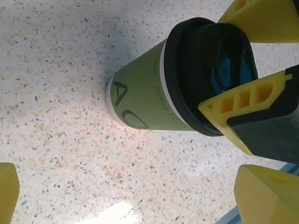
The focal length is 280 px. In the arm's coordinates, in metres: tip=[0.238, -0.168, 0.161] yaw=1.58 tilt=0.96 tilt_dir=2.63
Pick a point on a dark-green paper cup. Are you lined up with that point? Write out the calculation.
Dark-green paper cup: at (143, 102)
Spot straight below the gripper: (13, 170)
Error right in the picture ≈ 0.073 m
Error up in the picture ≈ 0.050 m
Picture right, in the arm's axes = (cos(yaw), sin(yaw)) = (cos(1.58), sin(1.58)) = (-0.009, 1.000)
Picture up, in the arm's axes = (-sin(yaw), cos(yaw)) = (-1.000, -0.009)
Move = error right · picture right + error up · picture up = 0.073 · (-0.009, 1.000) + 0.050 · (-1.000, -0.009) = (-0.051, 0.073) m
Target = tip + move = (0.238, -0.168) + (-0.051, 0.073) = (0.187, -0.095) m
Length of the move = √((-0.051)² + 0.073²) = 0.089 m
Lined up (within 0.02 m)? 0.089 ≥ 0.02, so no
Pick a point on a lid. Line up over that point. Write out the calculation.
Lid: at (207, 77)
Spot straight below the gripper: (13, 170)
Error right in the picture ≈ 0.082 m
Error up in the picture ≈ 0.058 m
Picture right, in the arm's axes = (cos(yaw), sin(yaw)) = (cos(1.58), sin(1.58)) = (-0.009, 1.000)
Picture up, in the arm's axes = (-sin(yaw), cos(yaw)) = (-1.000, -0.009)
Move = error right · picture right + error up · picture up = 0.082 · (-0.009, 1.000) + 0.058 · (-1.000, -0.009) = (-0.059, 0.081) m
Target = tip + move = (0.238, -0.168) + (-0.059, 0.081) = (0.179, -0.087) m
Length of the move = √((-0.059)² + 0.081²) = 0.100 m
Lined up already (within 0.02 m)? 0.100 ≥ 0.02, so no
